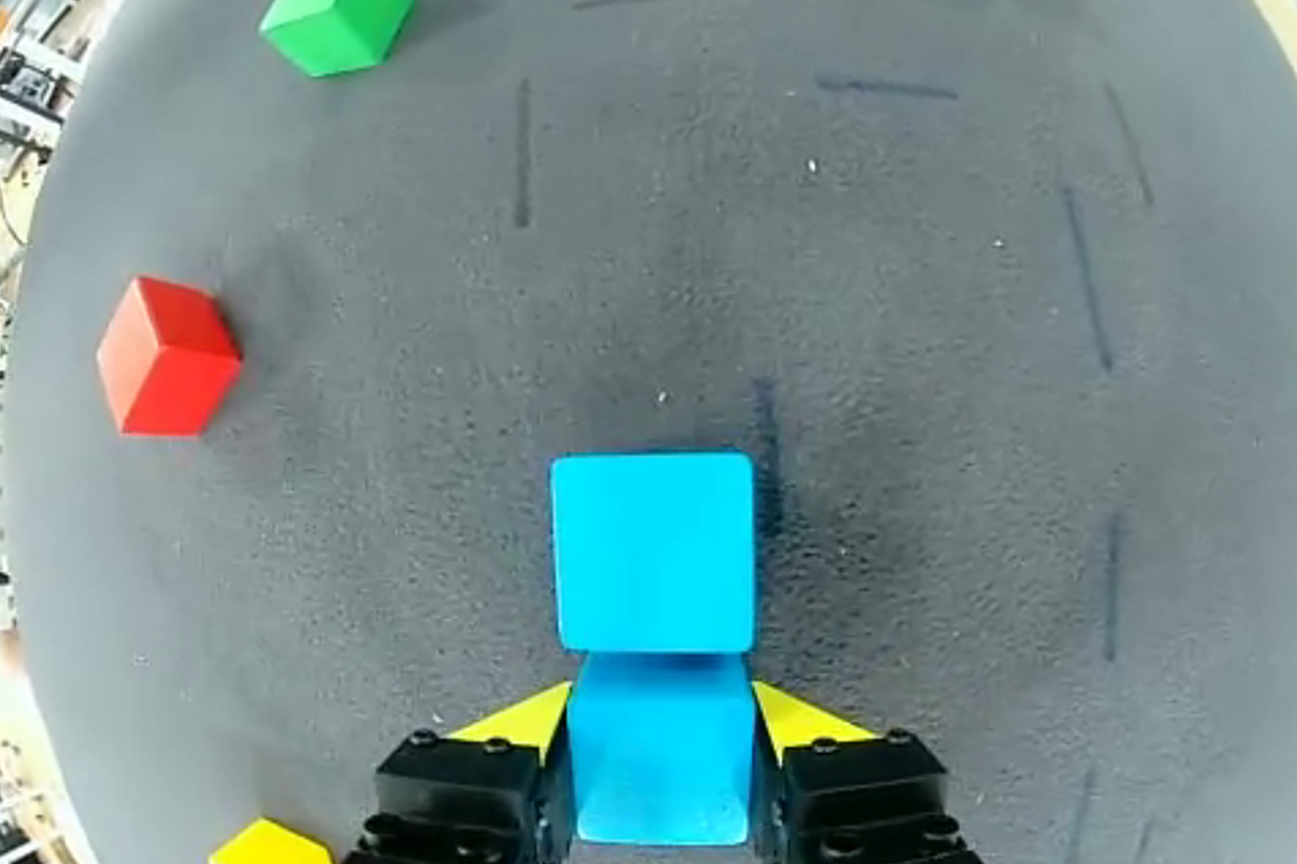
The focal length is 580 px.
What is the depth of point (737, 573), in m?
0.083
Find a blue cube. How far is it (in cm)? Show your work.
Location: (655, 530)
Edge pixels: (554, 553), (753, 553)
Span in the image = 753 − 554 = 199 px
Actual span ≈ 3.0 cm
Depth = focal length × actual span ÷ span in the image = 580 × 3.0 ÷ 199 = 8.7 cm
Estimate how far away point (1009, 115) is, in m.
0.104
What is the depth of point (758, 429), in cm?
11.2
